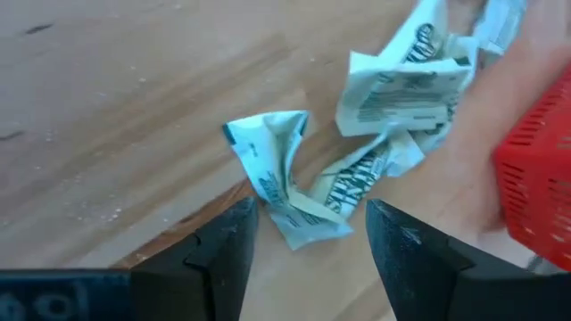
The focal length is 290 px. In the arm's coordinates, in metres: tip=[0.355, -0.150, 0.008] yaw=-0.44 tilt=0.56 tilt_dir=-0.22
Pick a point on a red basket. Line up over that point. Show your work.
Red basket: pixel (532, 155)
Spot straight below the gripper: (314, 213)
Gap right in the image ≈ 0.138 m
Gap up in the image ≈ 0.010 m
Image right, in the arm's axes = (cos(yaw), sin(yaw)) = (cos(-0.44), sin(-0.44)) = (0.905, -0.426)
Image up, in the arm's axes = (-sin(yaw), cos(yaw)) = (0.426, 0.905)
Move = gap right × image right + gap up × image up = 0.138 × (0.905, -0.426) + 0.010 × (0.426, 0.905) = (0.129, -0.050) m
New position = tip + move = (0.355, -0.150) + (0.129, -0.050) = (0.484, -0.200) m
Distance to move = √(0.129² + (-0.050)²) = 0.138 m
Lined up before moving (within 0.02 m)? 0.138 ≥ 0.02, so no
